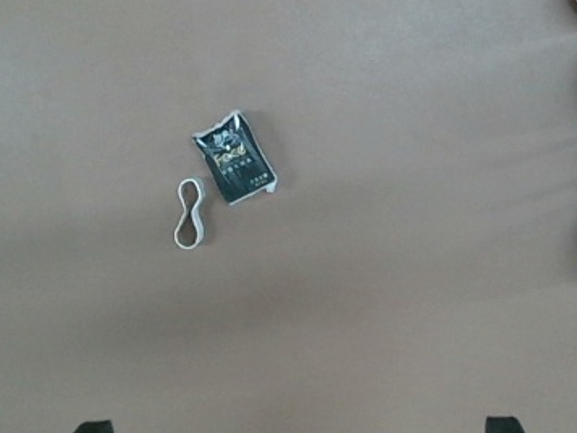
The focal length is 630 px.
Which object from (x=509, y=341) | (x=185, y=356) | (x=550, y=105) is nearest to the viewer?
(x=550, y=105)

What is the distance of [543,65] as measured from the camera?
57.0cm

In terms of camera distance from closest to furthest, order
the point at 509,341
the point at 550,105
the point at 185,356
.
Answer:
1. the point at 550,105
2. the point at 509,341
3. the point at 185,356

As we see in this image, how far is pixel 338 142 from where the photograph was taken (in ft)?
1.994

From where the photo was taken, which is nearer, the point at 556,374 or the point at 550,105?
the point at 550,105

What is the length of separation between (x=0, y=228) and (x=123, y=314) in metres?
0.152

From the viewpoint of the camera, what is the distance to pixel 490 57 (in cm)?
57.5

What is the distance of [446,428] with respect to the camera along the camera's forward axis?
652 millimetres

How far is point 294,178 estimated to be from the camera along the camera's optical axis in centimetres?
61.9

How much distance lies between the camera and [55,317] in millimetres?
676

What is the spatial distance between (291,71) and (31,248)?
1.058 ft

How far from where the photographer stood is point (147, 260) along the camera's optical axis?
0.653 metres

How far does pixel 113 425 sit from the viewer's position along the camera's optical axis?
2.274 feet

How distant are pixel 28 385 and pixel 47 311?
0.088 m

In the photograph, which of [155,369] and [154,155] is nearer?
[154,155]

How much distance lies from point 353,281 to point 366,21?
0.255 metres

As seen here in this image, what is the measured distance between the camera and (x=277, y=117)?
2.001ft

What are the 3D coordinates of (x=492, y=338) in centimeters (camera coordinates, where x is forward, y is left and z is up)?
(62.7, -20.9, -12.5)

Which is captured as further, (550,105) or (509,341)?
(509,341)

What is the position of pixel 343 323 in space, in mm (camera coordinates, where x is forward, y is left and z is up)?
(642, -57, -110)

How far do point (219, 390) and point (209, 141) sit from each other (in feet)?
0.867

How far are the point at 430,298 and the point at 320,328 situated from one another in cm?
11.7

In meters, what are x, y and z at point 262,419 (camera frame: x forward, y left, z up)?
(0.673, 0.026, -0.215)
